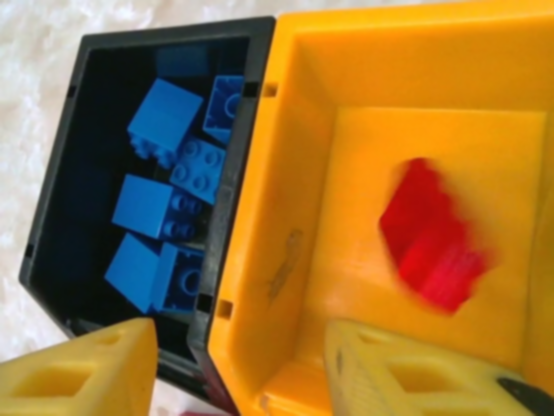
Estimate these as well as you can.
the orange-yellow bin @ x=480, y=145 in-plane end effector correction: right: 4.6 in, up: 0.4 in
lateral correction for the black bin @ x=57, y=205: left
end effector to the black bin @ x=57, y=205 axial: 4.7 in
